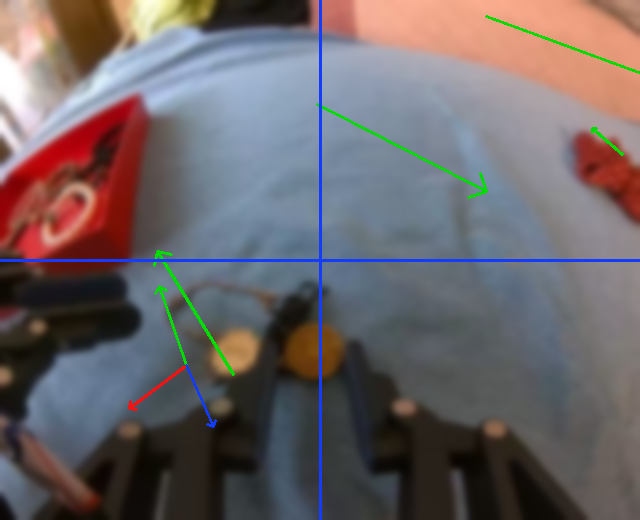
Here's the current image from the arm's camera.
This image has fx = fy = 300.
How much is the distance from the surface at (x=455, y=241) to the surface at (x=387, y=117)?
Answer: That's roughly 13.7 cm.
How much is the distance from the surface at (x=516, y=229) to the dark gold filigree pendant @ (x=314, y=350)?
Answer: Approximately 13.9 cm.
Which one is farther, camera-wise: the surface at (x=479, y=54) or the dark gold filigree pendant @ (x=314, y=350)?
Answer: The farther one is the surface at (x=479, y=54).
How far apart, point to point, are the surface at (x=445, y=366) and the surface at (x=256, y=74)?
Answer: Estimated: 37.8 cm.
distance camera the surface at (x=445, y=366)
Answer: Close to 11.8 cm.
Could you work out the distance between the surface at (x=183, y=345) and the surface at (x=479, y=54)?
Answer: About 53.7 cm, straight-line.
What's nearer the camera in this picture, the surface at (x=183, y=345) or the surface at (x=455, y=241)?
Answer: The surface at (x=183, y=345) is nearer.
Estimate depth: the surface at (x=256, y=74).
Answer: Depth: 32.9 cm.
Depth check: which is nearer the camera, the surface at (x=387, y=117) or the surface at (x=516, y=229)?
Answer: The surface at (x=516, y=229), I think.
